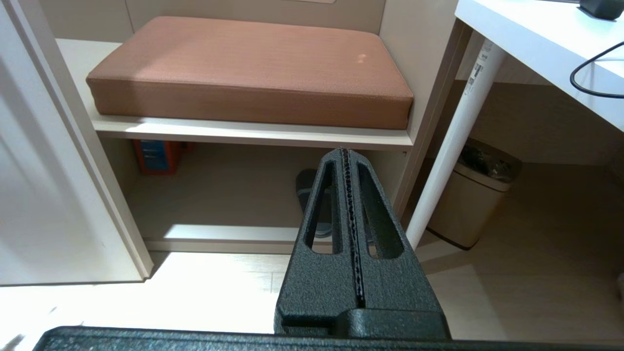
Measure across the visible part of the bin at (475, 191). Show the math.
Actual span ≈ 31.5 cm
Opposite edges: (450, 242), (497, 149)
Apparent span = √((497 − 450)² + (242 − 149)²) = 104 px
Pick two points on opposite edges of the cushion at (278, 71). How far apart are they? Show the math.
Actual span ≈ 64.7 cm
Opposite edges: (99, 63), (402, 78)
Apparent span = √((402 − 99)² + (78 − 63)²) = 303 px
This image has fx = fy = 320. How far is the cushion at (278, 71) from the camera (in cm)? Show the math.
Distance from the camera = focal length × actual span ÷ apparent span = 320 × 64.7 ÷ 303 = 68.3 cm
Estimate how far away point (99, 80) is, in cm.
61.7
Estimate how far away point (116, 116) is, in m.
0.661
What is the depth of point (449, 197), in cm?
90.7
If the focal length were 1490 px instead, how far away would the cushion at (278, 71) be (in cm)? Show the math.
Distance from the camera = focal length × actual span ÷ apparent span = 1490 × 64.7 ÷ 303 = 318.2 cm
